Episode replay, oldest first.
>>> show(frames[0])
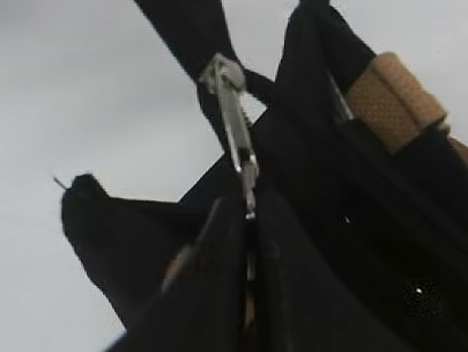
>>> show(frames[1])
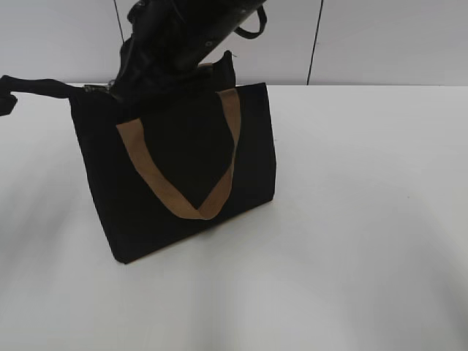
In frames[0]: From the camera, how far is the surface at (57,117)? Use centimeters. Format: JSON {"answer_cm": 35.0}
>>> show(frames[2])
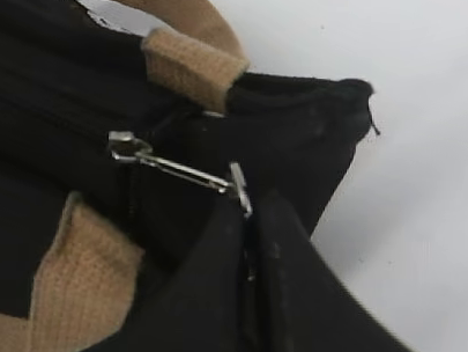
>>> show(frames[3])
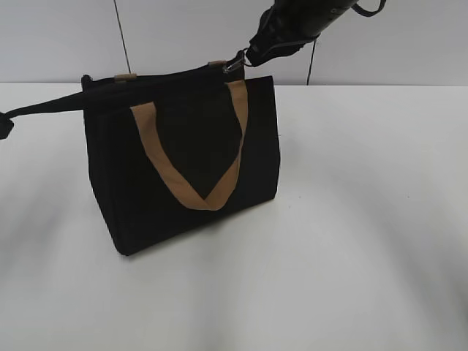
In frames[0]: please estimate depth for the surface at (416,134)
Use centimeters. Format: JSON {"answer_cm": 17.7}
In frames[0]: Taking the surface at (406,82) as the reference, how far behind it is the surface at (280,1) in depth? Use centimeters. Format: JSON {"answer_cm": 19.6}
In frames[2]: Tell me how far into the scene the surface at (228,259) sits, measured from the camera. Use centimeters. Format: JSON {"answer_cm": 9.3}
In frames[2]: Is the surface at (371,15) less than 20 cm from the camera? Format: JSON {"answer": false}
